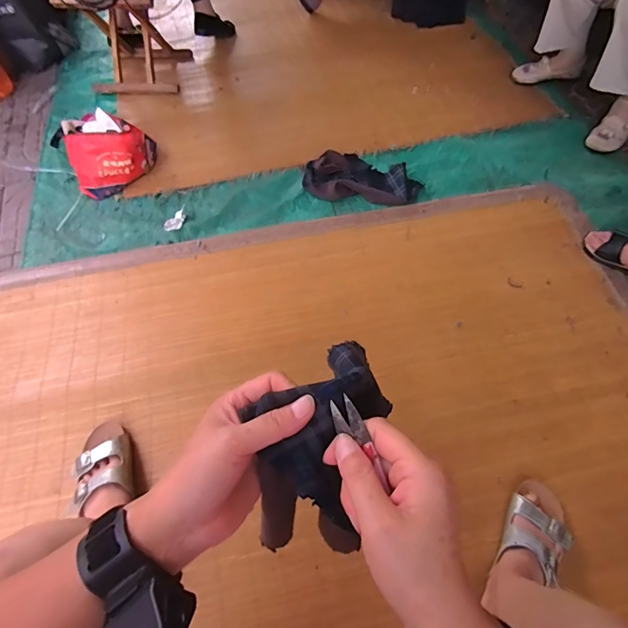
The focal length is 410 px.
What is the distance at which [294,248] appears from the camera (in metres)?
1.156

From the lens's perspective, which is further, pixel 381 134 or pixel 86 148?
pixel 381 134

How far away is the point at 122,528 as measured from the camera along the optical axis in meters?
0.263

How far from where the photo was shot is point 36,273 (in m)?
1.128

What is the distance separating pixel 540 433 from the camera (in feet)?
2.923

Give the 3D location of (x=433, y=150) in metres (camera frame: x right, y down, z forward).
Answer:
(0.406, -0.555, 1.383)

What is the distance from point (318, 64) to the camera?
1626 millimetres

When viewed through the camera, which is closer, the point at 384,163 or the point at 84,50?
the point at 384,163

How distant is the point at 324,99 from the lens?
1484 millimetres

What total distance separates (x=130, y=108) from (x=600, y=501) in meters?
1.877

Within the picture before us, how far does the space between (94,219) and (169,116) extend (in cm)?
53.4

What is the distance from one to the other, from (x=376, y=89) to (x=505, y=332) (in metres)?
1.078

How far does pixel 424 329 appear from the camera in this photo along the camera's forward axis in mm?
1030

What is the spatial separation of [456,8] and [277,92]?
1092mm

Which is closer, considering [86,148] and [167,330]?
[167,330]

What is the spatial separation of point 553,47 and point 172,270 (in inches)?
58.47

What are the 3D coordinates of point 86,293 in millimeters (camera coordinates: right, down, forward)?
(-615, -57, 1098)

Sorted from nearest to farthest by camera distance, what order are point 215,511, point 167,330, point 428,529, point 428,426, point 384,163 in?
point 428,529 < point 215,511 < point 428,426 < point 167,330 < point 384,163

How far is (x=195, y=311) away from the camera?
1.048 metres

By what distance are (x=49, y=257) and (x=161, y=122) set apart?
2.152 feet

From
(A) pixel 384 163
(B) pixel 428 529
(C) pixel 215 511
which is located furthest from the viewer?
(A) pixel 384 163

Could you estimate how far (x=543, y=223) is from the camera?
1.194 m

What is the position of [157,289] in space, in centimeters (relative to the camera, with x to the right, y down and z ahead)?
(-41.5, -6.6, 108.2)
